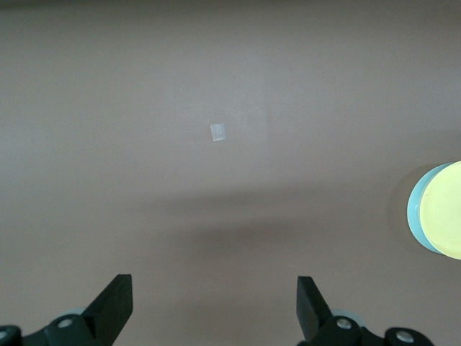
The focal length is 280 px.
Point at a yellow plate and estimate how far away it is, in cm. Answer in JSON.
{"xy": [441, 200], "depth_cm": 51.0}
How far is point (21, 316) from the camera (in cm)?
56.6
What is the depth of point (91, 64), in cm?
50.8
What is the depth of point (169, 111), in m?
0.52
